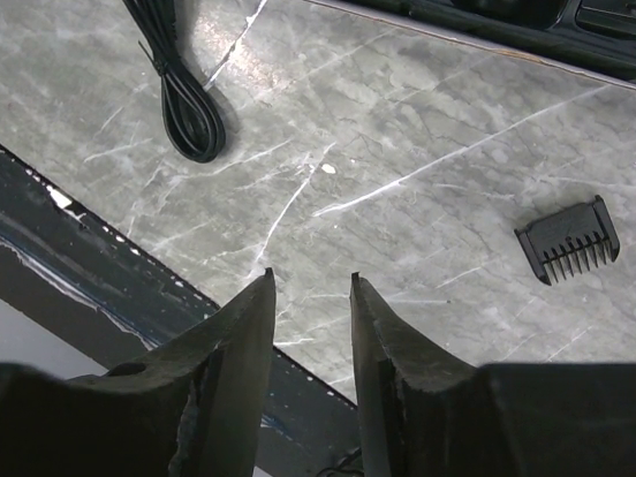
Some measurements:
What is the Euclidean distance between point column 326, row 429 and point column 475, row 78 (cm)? Close to 28.4cm.
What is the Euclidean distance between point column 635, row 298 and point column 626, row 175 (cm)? Close to 8.4cm.
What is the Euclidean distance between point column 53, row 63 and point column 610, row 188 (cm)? Close to 33.5cm.
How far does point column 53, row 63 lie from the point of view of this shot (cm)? It's roughly 27.2cm from the lens.
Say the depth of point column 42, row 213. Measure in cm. 32.0cm, roughly.
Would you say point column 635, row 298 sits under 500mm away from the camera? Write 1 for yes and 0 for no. 1
